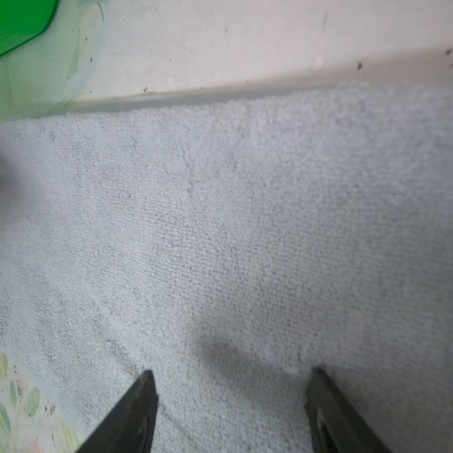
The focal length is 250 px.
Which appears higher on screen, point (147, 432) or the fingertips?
the fingertips
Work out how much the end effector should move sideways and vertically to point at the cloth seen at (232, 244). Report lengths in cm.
right: 0.2 cm; up: 3.8 cm
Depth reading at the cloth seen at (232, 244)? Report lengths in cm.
10.6 cm
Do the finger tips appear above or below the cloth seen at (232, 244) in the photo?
below
